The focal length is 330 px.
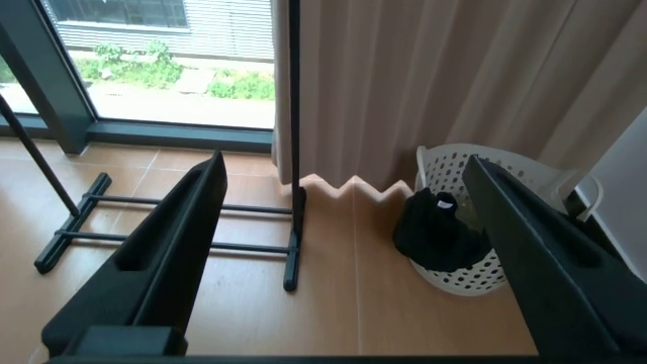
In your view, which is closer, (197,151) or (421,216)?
(421,216)

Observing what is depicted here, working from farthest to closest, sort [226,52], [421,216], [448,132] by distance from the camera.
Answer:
1. [226,52]
2. [448,132]
3. [421,216]

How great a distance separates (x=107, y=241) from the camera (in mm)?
1027

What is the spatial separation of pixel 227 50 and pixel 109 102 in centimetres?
60.7

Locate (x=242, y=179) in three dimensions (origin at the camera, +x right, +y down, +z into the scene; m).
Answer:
(-0.306, -0.002, 1.276)

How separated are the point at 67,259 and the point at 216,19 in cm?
95.9

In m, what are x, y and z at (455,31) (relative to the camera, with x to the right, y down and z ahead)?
(0.339, -0.372, 0.813)

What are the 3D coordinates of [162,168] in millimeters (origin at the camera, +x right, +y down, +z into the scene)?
(-635, -47, 1303)

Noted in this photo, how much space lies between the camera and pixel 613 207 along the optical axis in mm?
1030

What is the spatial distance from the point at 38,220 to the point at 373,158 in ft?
3.752

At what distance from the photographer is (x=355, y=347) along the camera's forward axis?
2.777ft

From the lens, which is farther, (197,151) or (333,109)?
(197,151)

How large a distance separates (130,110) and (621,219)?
1.892 metres

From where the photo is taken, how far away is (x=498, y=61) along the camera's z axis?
0.851m

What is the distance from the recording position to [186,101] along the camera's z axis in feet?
4.651

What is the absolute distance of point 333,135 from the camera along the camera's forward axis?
1.043 metres

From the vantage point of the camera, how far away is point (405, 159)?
1.085 metres

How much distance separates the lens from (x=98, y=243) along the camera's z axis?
1019mm

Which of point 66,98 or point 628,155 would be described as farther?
point 66,98

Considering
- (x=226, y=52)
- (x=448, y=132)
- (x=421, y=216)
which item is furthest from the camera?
(x=226, y=52)

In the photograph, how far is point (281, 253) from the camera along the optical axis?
101.3 cm

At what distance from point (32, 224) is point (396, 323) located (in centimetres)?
120.6

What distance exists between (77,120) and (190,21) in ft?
2.120
